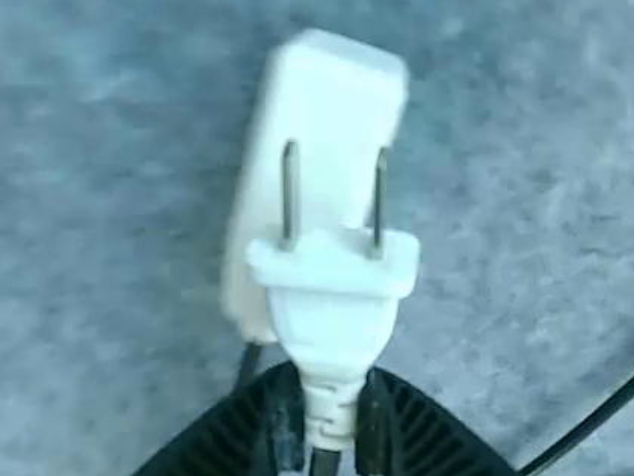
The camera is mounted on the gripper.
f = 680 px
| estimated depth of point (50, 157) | 142 millimetres. |
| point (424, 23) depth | 128 millimetres. |
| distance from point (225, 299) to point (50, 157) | 44 millimetres. |
